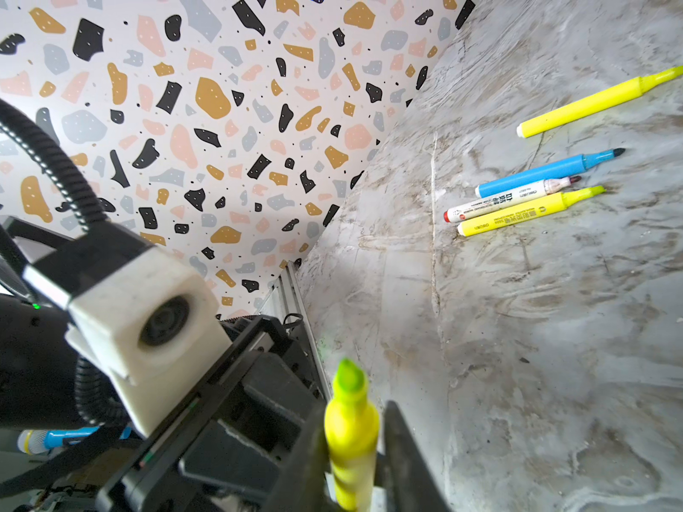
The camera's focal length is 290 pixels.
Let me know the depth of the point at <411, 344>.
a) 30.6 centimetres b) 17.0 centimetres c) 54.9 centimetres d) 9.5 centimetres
a
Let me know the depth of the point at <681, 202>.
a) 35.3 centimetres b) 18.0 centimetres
b
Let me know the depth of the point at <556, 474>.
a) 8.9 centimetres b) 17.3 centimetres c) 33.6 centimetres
b
